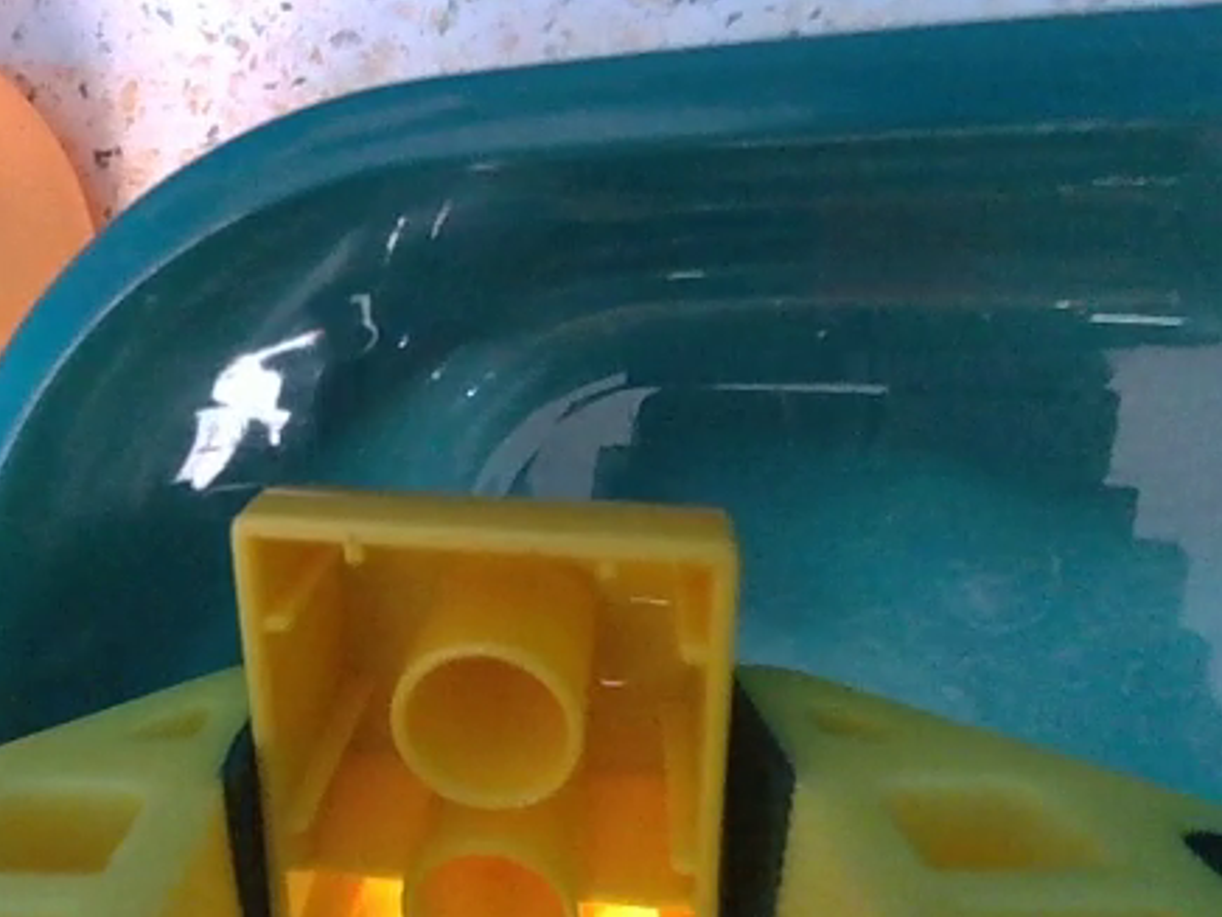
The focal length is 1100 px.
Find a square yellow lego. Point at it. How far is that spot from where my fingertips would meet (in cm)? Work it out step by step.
Where the fingertips would meet: at (502, 719), depth ≈ 9.3 cm
Square yellow lego: at (491, 680), depth ≈ 7.9 cm
Forward = object depth − fingertip depth = 7.9 − 9.3 = -1.4 cm
Right of the fingertips ≈ -0.1 cm
Down from the fingertips ≈ -0.8 cm
Straight-line distance = √(forward² + right² + down²) = √((-1.4)² + (-0.1)² + (-0.8)²) = 1.6 cm
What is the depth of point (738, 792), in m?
0.08
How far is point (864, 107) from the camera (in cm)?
6.7
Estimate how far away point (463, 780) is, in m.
0.08
